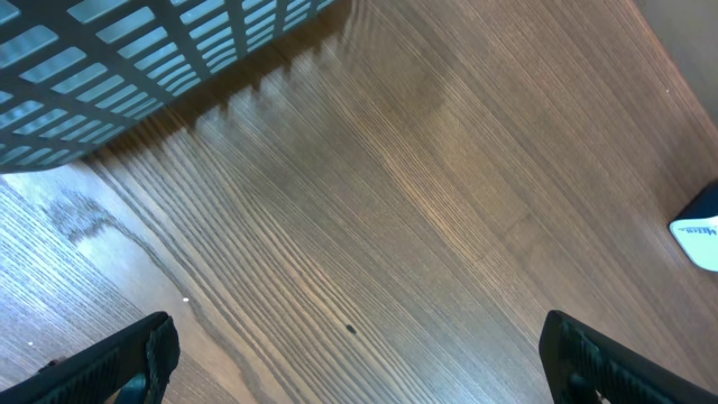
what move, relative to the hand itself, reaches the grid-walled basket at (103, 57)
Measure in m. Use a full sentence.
I can touch the grid-walled basket at (103, 57) with my fingertips by moving 0.127m left, 0.058m up and 0.123m forward.

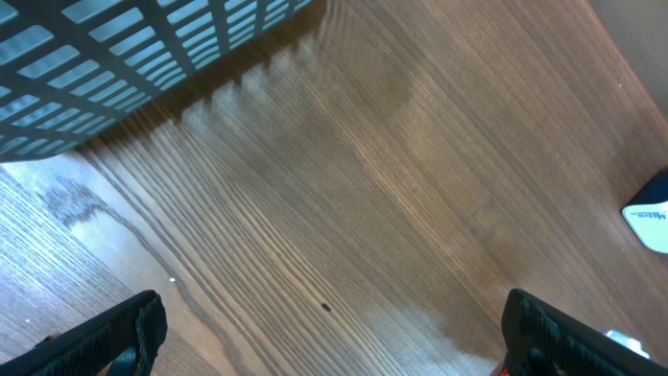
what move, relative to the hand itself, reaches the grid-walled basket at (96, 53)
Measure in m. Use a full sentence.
I can touch the grid-walled basket at (96, 53) with my fingertips by moving 0.127m left, 0.058m up and 0.122m forward.

